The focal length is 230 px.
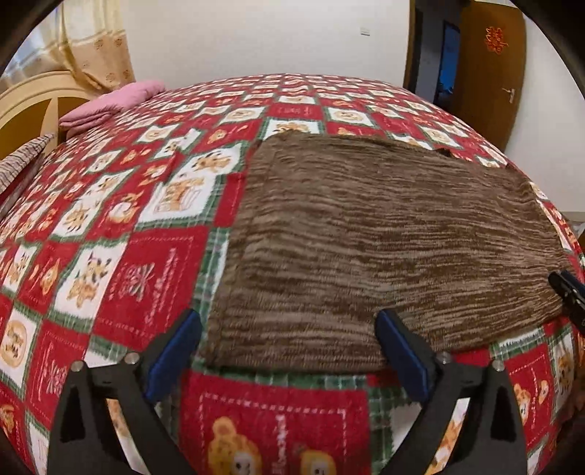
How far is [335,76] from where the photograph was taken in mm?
897

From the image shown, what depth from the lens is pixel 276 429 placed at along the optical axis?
0.077 meters

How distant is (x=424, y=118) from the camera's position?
0.405 meters

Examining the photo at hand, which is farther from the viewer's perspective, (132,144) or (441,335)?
(132,144)

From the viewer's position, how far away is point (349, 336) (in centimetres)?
10.5

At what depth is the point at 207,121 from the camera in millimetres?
360

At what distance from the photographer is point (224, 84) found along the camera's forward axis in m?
0.715

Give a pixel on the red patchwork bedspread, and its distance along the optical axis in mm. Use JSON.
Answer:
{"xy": [146, 263], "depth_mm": 142}

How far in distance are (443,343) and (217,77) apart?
2.145 m

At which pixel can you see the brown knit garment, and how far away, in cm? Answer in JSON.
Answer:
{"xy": [384, 234], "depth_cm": 14.3}

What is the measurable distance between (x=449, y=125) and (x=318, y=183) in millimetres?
535

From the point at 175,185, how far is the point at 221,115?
10.17 inches

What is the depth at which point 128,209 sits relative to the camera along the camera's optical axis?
7.62 inches

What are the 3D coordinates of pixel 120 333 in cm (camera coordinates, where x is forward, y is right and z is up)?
(10.6, -10.4, -5.3)

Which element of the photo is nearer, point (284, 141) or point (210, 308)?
point (210, 308)

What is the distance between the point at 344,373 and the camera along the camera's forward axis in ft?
0.309

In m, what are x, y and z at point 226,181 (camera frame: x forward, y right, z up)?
(0.202, -0.057, 0.065)

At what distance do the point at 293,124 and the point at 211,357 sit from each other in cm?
31.8

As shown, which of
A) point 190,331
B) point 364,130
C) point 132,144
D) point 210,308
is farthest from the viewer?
point 132,144
